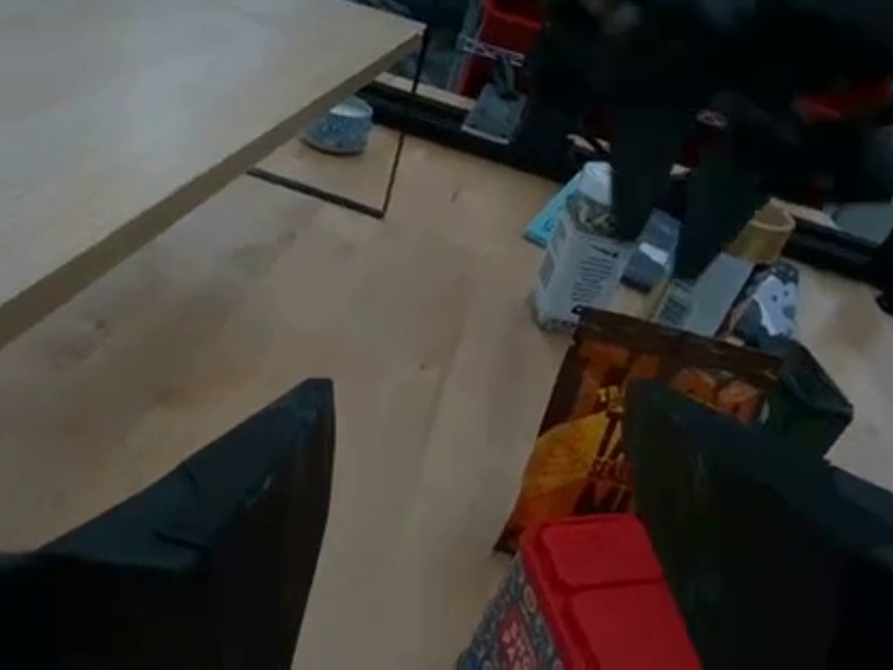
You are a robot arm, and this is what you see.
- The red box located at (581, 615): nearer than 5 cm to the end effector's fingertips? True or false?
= False
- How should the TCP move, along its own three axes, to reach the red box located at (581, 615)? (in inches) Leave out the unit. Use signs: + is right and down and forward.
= (1.4, 3.8, 2.1)
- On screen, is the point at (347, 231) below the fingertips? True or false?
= False
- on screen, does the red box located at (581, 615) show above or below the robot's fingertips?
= Below
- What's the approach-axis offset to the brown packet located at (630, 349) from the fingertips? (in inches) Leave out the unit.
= 5.4
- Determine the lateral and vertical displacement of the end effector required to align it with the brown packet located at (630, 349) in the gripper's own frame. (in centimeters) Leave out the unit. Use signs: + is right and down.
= (6.7, 5.1)
